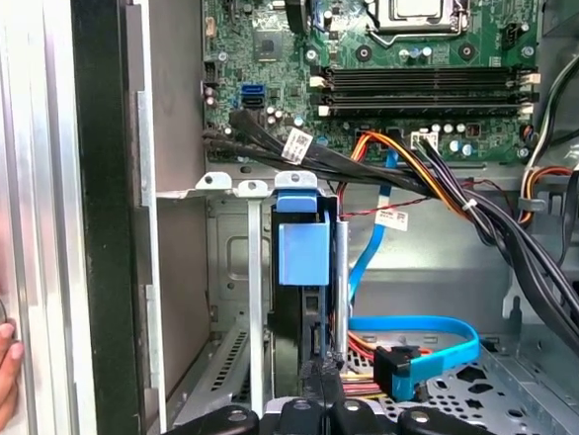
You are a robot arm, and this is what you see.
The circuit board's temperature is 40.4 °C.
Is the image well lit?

Yes, the scene is brightly lit, with some washed-out areas on the left.

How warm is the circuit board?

40.4 °C

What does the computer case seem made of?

Sheet metal

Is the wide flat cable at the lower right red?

No, it's blue.

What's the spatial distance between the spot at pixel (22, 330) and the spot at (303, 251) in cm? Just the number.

31.9

